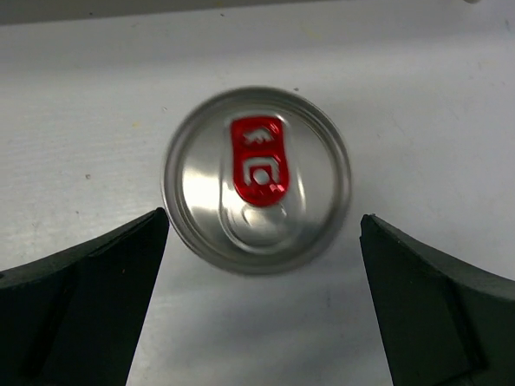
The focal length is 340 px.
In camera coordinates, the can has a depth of 0.090 meters.
